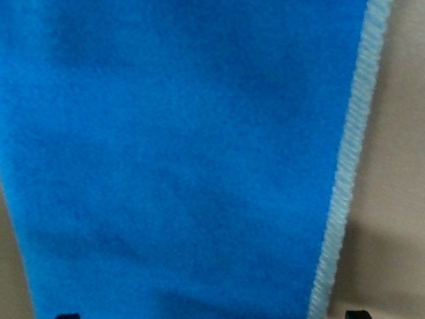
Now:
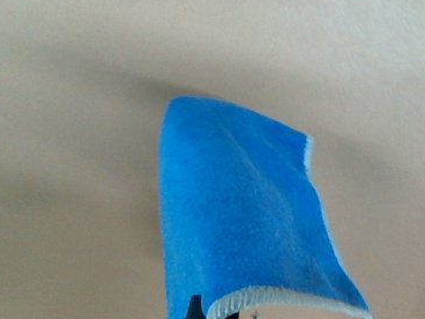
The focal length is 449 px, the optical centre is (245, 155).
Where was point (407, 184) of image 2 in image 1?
out of view
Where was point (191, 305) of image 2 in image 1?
on the gripper
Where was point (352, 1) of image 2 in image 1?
out of view
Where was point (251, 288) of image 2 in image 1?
moved
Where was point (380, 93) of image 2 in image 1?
out of view
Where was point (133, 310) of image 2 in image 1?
out of view
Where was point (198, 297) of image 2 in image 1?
on the gripper
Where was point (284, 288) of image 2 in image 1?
moved
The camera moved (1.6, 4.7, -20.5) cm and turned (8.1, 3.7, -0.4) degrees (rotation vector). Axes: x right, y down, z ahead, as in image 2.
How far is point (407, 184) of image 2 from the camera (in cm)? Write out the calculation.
Same point in image 1: out of view, so can't triangulate
Depth by eye: about 34.5 cm
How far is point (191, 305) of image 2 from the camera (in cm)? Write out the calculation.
Same point in image 1: it moves with the camera, so can't triangulate
Depth by eye: about 14.9 cm
